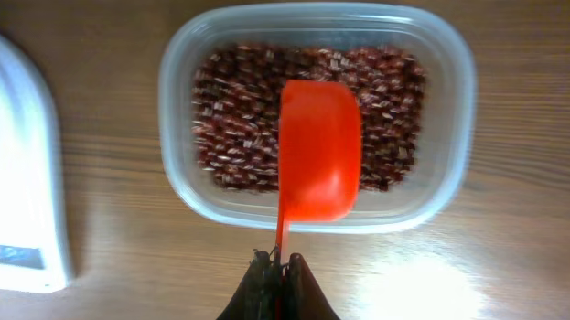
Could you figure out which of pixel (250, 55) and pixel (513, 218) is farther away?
pixel (513, 218)

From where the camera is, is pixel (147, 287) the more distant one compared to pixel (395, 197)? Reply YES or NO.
YES

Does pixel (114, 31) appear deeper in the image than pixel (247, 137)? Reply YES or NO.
YES

